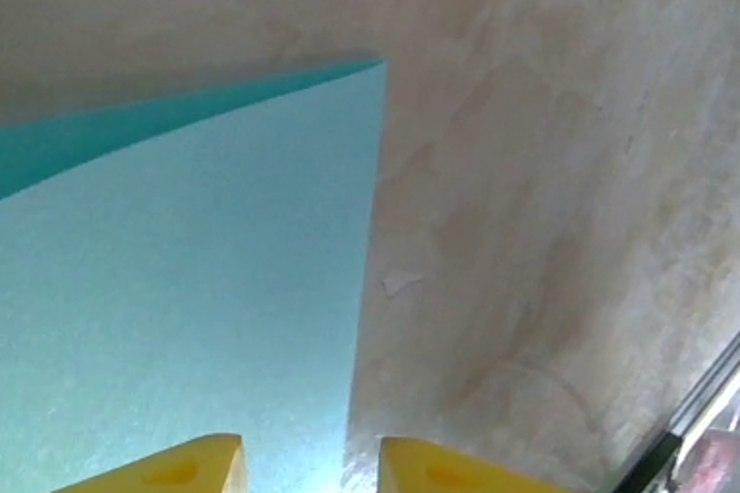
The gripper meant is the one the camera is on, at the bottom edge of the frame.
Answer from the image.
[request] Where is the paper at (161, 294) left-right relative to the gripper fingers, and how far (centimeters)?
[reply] 2.3 cm to the left
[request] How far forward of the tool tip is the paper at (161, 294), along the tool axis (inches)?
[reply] 1.1 in
